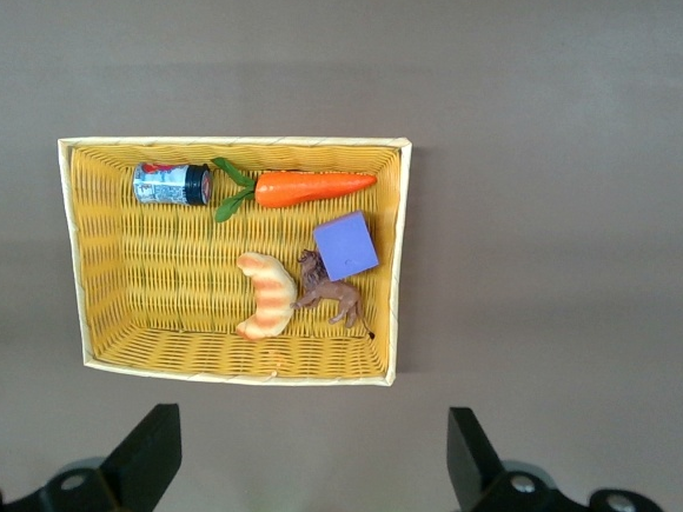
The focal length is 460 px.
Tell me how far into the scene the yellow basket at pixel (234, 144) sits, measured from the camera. 19 inches
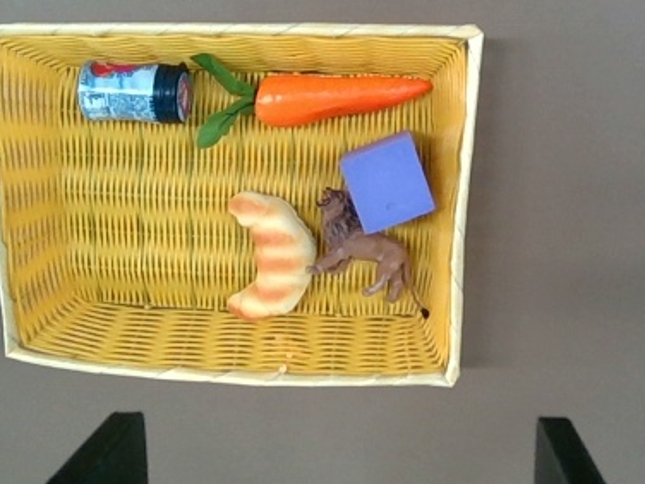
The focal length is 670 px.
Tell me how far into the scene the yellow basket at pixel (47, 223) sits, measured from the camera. 24 inches
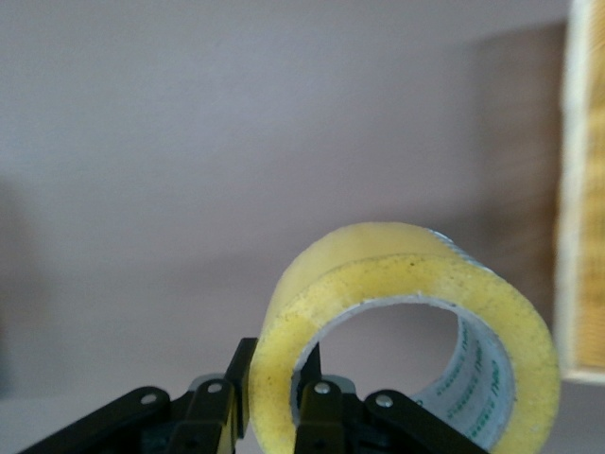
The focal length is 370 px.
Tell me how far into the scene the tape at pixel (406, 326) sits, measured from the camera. 13 inches
